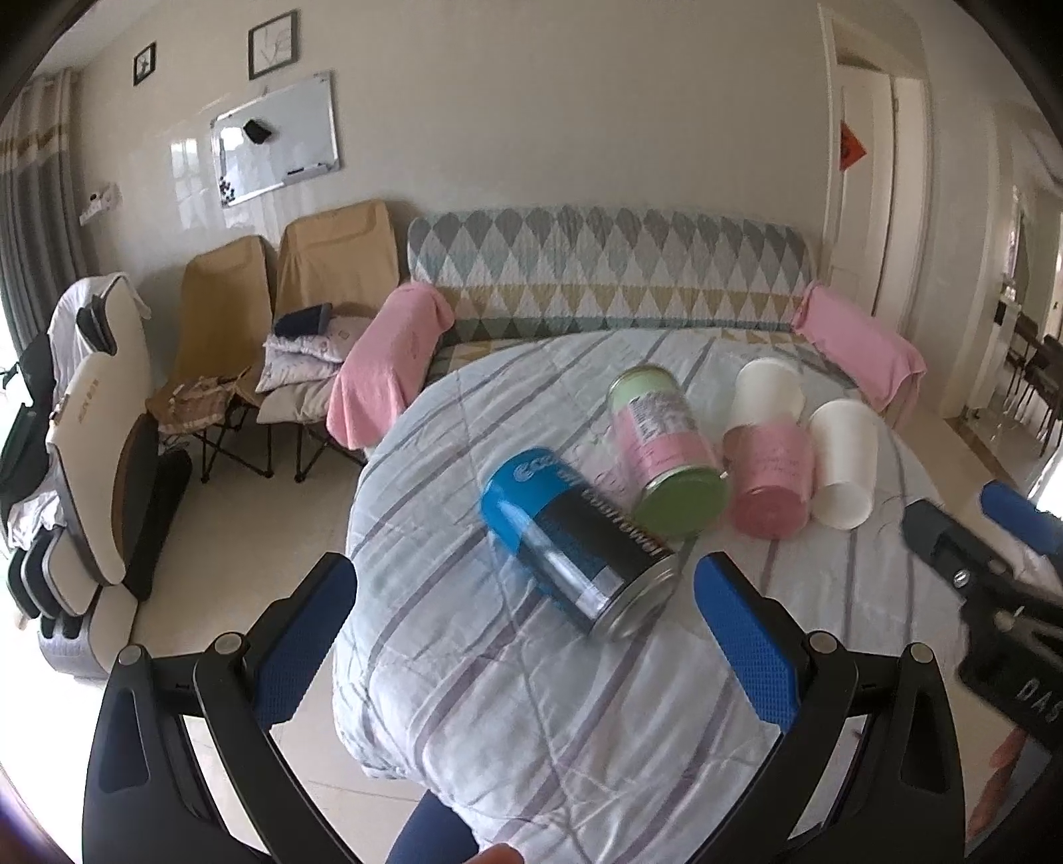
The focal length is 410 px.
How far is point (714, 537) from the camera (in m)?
0.254
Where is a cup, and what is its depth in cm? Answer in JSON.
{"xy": [843, 427], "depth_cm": 24.5}
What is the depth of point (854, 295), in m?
1.937
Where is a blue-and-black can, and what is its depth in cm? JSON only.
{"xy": [606, 571], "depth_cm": 18.0}
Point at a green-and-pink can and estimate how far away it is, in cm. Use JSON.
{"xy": [670, 460], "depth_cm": 23.2}
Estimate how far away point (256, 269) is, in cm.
129.9
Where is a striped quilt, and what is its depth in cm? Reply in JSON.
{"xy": [570, 748], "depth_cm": 15.4}
